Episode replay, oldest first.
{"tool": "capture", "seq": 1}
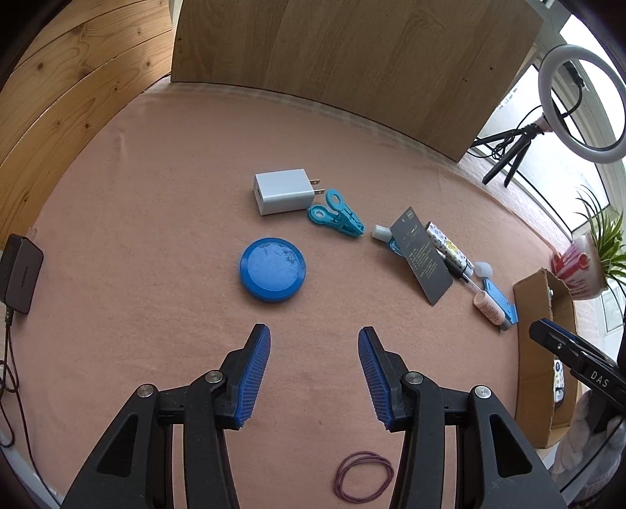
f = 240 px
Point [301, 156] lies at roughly 25 centimetres from the camera.
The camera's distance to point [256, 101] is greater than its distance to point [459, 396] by 21 centimetres.
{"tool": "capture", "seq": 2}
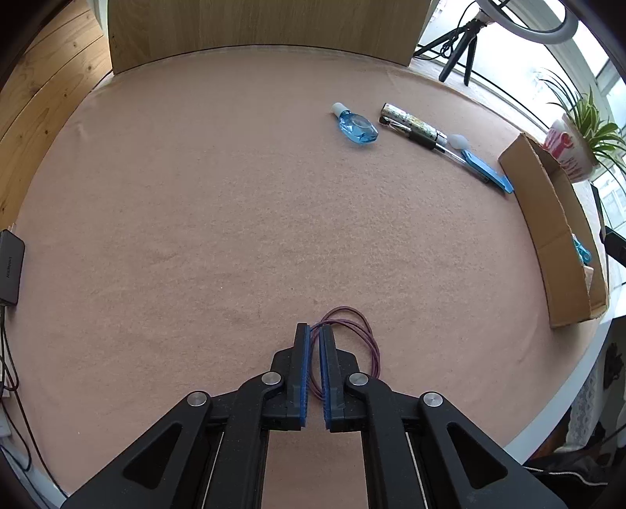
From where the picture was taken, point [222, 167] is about 16 centimetres away.
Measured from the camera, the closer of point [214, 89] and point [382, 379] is point [382, 379].
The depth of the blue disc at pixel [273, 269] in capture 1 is 17 centimetres.
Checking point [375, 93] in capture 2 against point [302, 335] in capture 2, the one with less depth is point [302, 335] in capture 2.
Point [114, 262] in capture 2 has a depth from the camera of 13 centimetres.
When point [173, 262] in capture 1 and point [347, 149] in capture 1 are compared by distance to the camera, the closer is point [173, 262] in capture 1.
